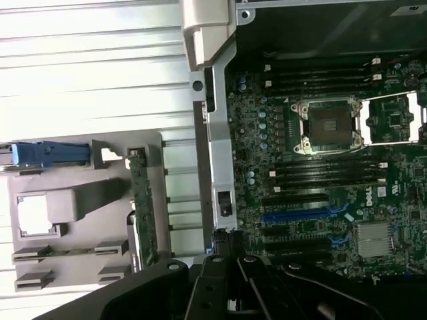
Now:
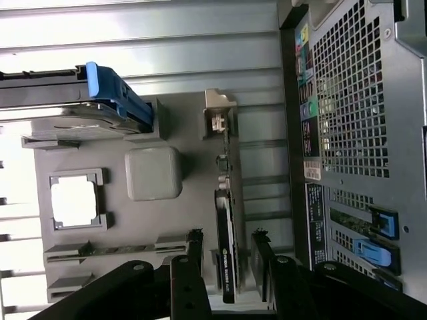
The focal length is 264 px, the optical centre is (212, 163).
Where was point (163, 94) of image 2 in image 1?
[105, 132]
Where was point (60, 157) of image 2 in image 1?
[25, 181]
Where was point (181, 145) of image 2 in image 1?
[117, 171]
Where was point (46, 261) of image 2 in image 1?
[13, 260]
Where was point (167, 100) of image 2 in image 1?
[107, 137]
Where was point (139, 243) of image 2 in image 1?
[87, 247]
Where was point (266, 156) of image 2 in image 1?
[185, 180]
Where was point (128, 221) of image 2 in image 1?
[78, 229]
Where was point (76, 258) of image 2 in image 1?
[36, 258]
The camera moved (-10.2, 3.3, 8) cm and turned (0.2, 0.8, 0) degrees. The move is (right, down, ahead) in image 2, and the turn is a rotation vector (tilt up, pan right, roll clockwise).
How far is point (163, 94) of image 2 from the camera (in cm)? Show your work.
In image 1: (105, 132)
Lens distortion: small
Without the rotation = (105, 132) rotated by (-0.2, -0.8, 0) degrees = (101, 133)
Shift in x = 101 - 163 = -62 px
Pixels from centre = 101 - 212 = -111 px
Depth = (focal length * move right - pixels from centre * move ahead) / shift = (264 * (-10.2) - (-111) * 8) / (-62) = (-2692.8 - (-888)) / (-62) = -1804.8 / (-62) = 29.1 cm
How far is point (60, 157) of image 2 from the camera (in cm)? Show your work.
In image 1: (25, 181)
Lens distortion: small
Without the rotation = (25, 181) rotated by (-0.2, -0.8, 0) degrees = (19, 182)
Shift in x = 19 - 60 = -41 px
Pixels from centre = 19 - 212 = -193 px
Depth = (focal length * move right - pixels from centre * move ahead) / shift = (264 * (-10.2) - (-193) * 8) / (-41) = (-2692.8 - (-1544)) / (-41) = -1148.8 / (-41) = 28.0 cm
